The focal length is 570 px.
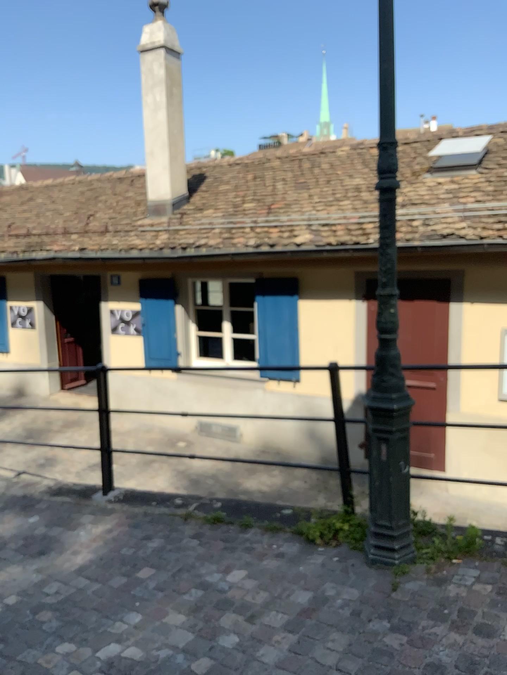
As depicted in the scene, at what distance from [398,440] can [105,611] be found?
1.65 metres

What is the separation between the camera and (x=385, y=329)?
2.77 m

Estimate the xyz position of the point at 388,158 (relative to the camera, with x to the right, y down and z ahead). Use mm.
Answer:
(636, -845, 2717)

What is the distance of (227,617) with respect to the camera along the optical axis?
2615mm

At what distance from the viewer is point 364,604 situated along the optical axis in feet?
8.46

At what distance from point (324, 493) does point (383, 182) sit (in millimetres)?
2047

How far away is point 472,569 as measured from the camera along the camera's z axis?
2.78 m

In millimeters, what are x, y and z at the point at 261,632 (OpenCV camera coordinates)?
(30, 1292, 2477)

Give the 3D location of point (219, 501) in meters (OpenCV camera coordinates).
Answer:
(-0.24, 1.15, 3.95)

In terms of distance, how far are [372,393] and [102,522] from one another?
2192 mm

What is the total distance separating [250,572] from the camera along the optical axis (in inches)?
117

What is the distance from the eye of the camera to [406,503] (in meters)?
2.93

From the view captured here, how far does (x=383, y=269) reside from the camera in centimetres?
278

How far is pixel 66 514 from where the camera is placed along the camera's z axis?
13.6 feet

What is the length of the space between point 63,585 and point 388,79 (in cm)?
305

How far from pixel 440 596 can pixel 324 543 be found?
75 cm

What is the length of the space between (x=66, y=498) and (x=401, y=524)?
9.04 feet

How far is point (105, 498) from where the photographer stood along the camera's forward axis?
14.3 feet
